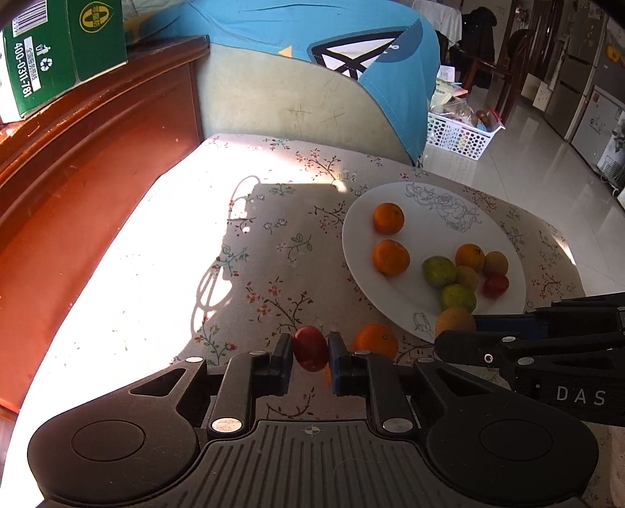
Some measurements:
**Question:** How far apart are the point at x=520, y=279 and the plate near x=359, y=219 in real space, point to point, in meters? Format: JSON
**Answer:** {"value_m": 0.185}

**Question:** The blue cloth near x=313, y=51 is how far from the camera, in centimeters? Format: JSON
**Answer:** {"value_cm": 27.5}

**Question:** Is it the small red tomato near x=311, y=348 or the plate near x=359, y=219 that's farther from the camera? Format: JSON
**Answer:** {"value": "plate"}

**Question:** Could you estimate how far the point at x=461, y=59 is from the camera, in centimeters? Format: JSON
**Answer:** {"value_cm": 143.7}

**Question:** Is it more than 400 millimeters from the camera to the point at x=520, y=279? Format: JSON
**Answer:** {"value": false}

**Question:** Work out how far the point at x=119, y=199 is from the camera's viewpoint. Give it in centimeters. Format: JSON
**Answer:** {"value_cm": 26.1}

